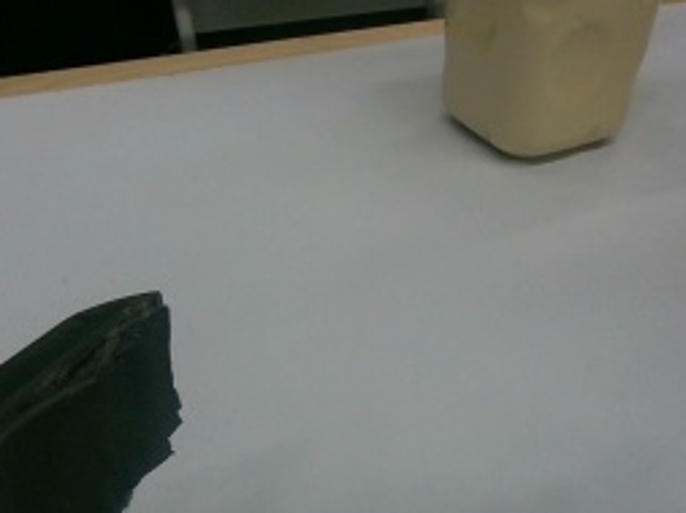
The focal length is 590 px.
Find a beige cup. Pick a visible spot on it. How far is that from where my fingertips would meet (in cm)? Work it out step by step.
Where the fingertips would meet: pixel (460, 330), depth ≈ 11.2 cm
Beige cup: pixel (543, 58), depth ≈ 26.1 cm
Ahead = object depth − fingertip depth = 26.1 − 11.2 = 14.9 cm
Right of the fingertips ≈ 5.2 cm
Down from the fingertips ≈ -11.2 cm
Distance = √(ahead² + right² + down²) = √(14.9² + 5.2² + (-11.2)²) = 19.4 cm
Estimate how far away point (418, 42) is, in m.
0.436
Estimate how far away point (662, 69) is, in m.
0.406
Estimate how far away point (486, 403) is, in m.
0.185
